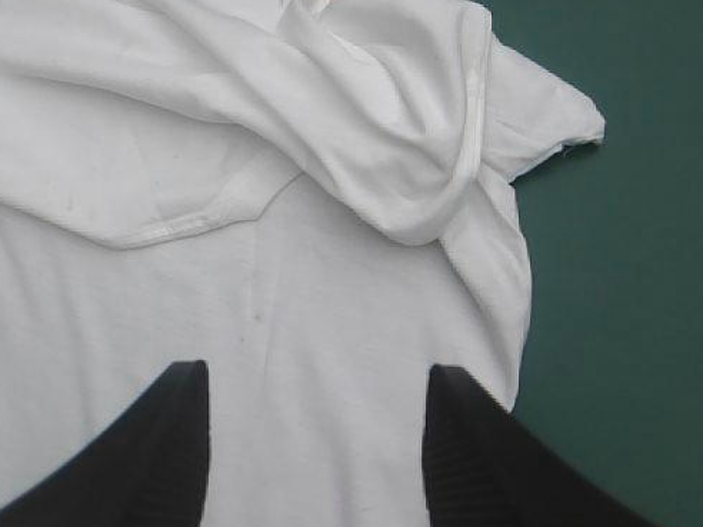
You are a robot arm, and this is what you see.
point column 349, row 137 z-depth	374mm
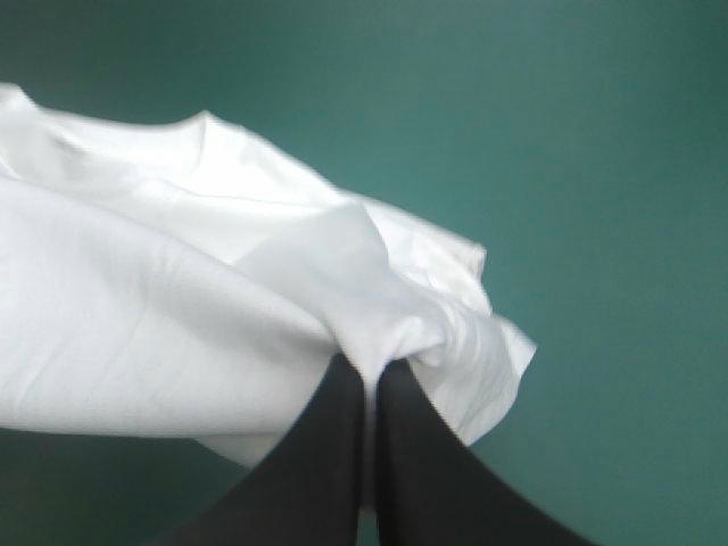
point column 645, row 133 z-depth	367mm
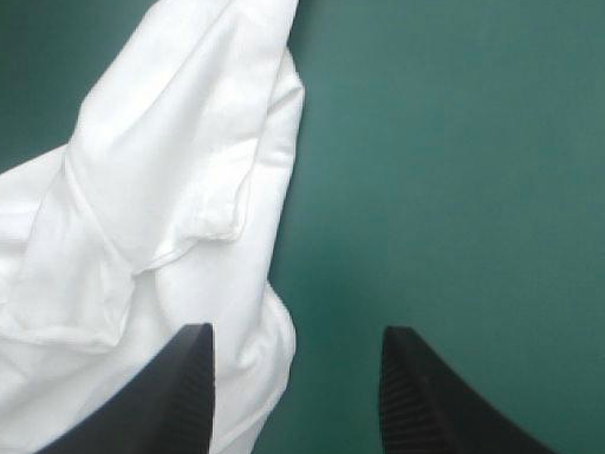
point column 4, row 228 z-depth	314mm
